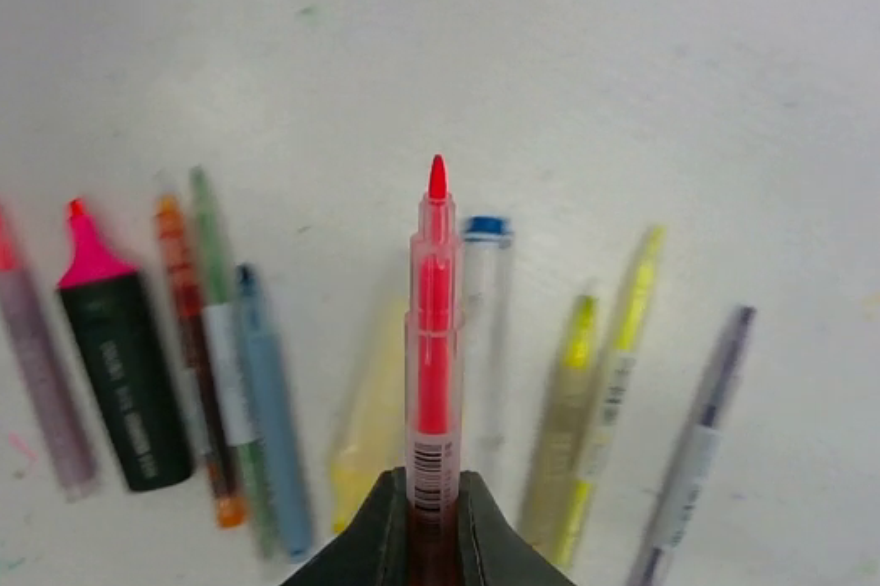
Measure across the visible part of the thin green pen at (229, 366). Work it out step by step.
Real span: about 13.8 cm
Edge pixels: (194, 167), (263, 554)
Apparent span = sqrt((263 - 194)^2 + (554 - 167)^2) = 393 px
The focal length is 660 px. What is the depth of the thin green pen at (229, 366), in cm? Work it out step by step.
Distance from the camera = focal length * real span / apparent span = 660 * 13.8 / 393 = 23.2 cm
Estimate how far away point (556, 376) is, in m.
0.235
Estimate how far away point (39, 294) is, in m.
0.221
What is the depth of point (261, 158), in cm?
22.0
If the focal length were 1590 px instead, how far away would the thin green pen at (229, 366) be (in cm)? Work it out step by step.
Distance from the camera = focal length * real span / apparent span = 1590 * 13.8 / 393 = 55.8 cm
